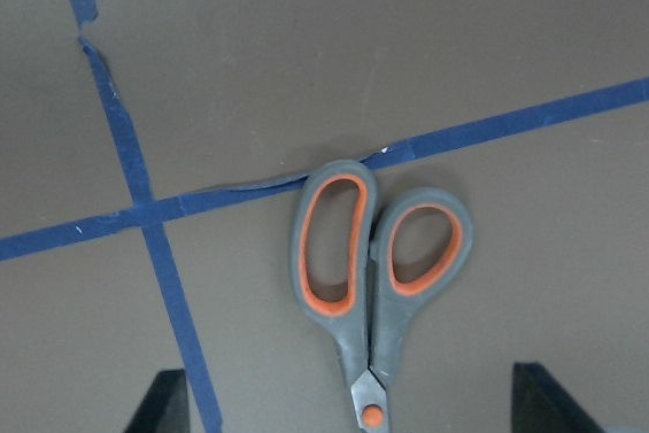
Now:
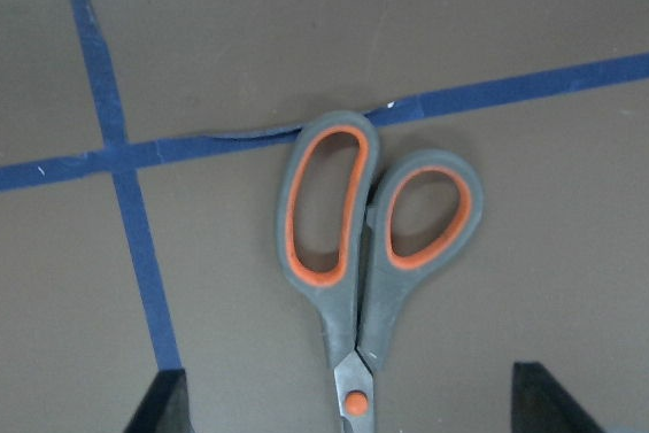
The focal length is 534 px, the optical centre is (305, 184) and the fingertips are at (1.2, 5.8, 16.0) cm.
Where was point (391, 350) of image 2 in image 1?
[400, 366]
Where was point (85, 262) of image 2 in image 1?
[123, 307]
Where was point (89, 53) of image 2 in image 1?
[114, 124]
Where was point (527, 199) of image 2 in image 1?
[513, 224]
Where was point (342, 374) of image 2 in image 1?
[358, 392]
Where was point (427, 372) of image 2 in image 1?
[435, 383]
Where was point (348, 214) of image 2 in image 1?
[353, 250]
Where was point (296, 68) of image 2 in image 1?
[299, 123]
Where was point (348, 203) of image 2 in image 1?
[353, 241]
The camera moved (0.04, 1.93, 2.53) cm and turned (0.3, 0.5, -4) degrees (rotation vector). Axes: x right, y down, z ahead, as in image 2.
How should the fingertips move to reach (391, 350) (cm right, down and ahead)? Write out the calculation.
Match in image 1: (400, 366)
Lens distortion: small
Corrected for the turn = (400, 366) rotated by (-0.3, -0.5, 4) degrees = (382, 375)
Shift in y = 375 - 350 = 25 px
Pixels from centre = 375 - 184 = 191 px
Depth = (focal length * move down - pixels from centre * move ahead) / shift = (534 * 1.93 - 191 * 2.53) / 25 = (1030.62 - 483.23) / 25 = 547.39 / 25 = 21.9 cm
Right of the camera = (x - centre x) * depth / focal length = (391 - 305) * 21.9 / 534 = 3.5 cm
Down from the camera = (y - centre y) * depth / focal length = (350 - 184) * 21.9 / 534 = 6.8 cm
Offset = (right, down, depth) - fingertips = (3.5, 6.8, 21.9) - (1.2, 5.8, 16.0) = (2.3, 1.0, 5.9) cm
Between the fingers? no
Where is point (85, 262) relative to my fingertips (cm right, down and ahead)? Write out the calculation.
Match in image 1: (123, 307)
Lens distortion: small
Corrected for the turn = (123, 307) rotated by (-0.3, -0.5, 4) degrees = (109, 297)
Shift in y = 297 - 262 = 35 px
Pixels from centre = 297 - 184 = 113 px
Depth = (focal length * move down - pixels from centre * move ahead) / shift = (534 * 1.93 - 113 * 2.53) / 35 = (1030.62 - 285.89) / 35 = 744.73 / 35 = 21.3 cm
Right of the camera = (x - centre x) * depth / focal length = (85 - 305) * 21.3 / 534 = -8.8 cm
Down from the camera = (y - centre y) * depth / focal length = (262 - 184) * 21.3 / 534 = 3.1 cm
Offset = (right, down, depth) - fingertips = (-8.8, 3.1, 21.3) - (1.2, 5.8, 16.0) = (-10.0, -2.7, 5.3) cm
Between the fingers? no
